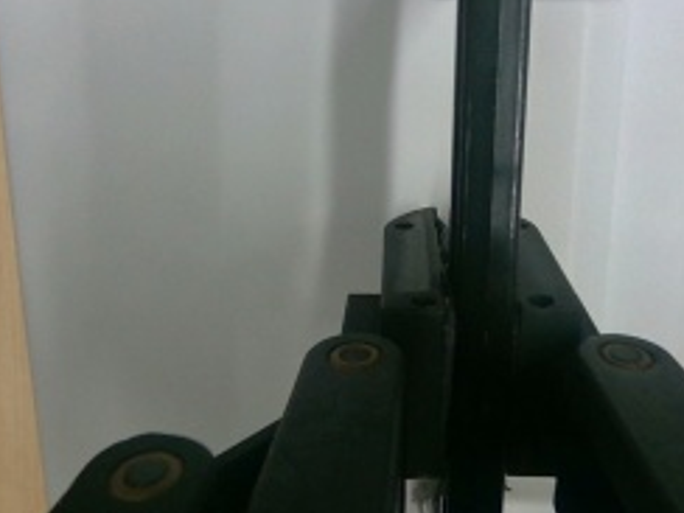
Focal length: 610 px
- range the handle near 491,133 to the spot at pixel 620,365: 0.032 metres.
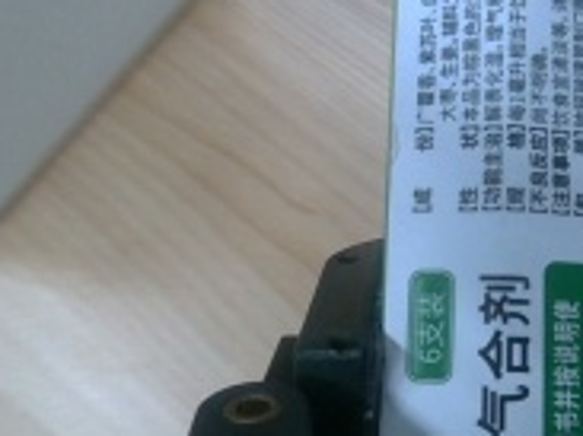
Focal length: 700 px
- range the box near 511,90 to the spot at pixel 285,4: 0.209 metres.
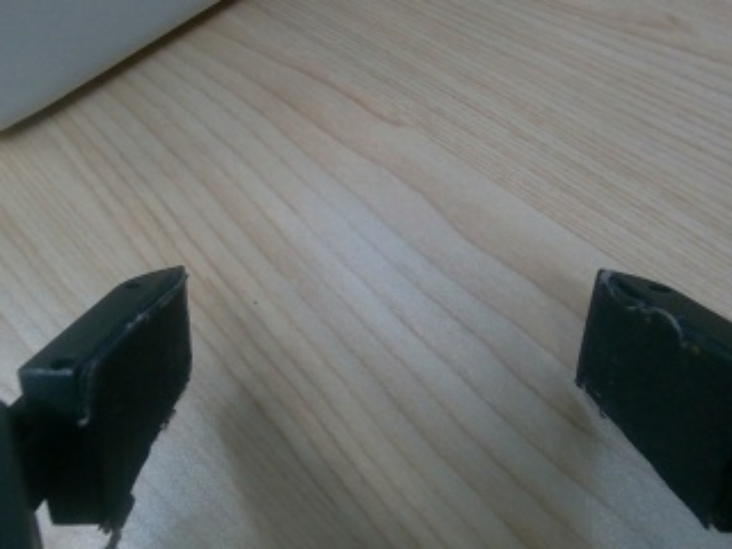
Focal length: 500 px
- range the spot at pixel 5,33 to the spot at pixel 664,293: 0.171 metres.
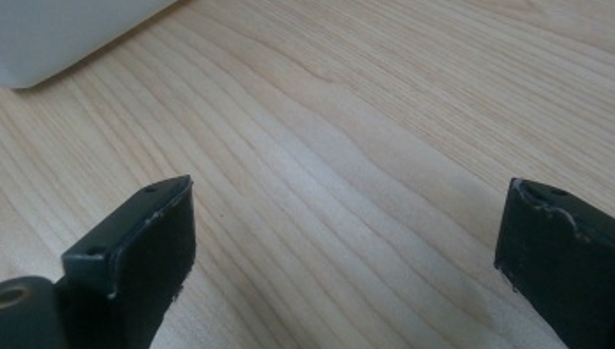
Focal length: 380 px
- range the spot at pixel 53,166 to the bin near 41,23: 0.055 metres.
